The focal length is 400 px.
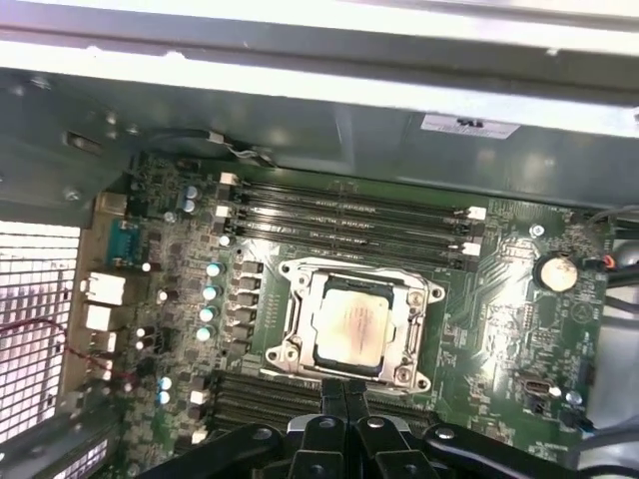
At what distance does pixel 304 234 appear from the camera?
0.249m

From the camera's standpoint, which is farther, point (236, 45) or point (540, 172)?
point (540, 172)

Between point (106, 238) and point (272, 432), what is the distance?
0.634 ft

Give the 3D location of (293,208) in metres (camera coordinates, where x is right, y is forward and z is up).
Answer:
(-0.015, 0.250, 0.023)

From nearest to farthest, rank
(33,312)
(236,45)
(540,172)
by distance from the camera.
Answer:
(236,45), (540,172), (33,312)

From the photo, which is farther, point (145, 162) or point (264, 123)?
point (145, 162)

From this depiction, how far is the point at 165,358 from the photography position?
0.259m

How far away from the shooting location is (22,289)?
0.195 meters

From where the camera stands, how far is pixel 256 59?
0.335 ft

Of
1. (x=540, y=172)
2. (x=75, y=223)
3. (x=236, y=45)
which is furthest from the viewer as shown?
(x=75, y=223)

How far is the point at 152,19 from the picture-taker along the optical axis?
10.5 cm

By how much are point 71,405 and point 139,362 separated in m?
0.044

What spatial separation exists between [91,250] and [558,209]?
11.07 inches

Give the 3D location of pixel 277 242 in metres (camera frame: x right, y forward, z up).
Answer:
(-0.025, 0.252, 0.001)

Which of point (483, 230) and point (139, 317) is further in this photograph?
point (139, 317)

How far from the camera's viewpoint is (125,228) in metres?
0.260

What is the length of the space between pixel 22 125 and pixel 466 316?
0.239 meters

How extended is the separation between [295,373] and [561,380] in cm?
15.9

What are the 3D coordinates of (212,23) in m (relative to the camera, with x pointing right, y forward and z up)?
(-0.027, 0.103, 0.058)

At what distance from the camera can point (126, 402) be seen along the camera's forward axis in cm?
26.2

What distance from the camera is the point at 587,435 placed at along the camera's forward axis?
0.692 feet

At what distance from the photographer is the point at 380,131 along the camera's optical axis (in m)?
0.154

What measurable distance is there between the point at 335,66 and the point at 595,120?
6.3 centimetres
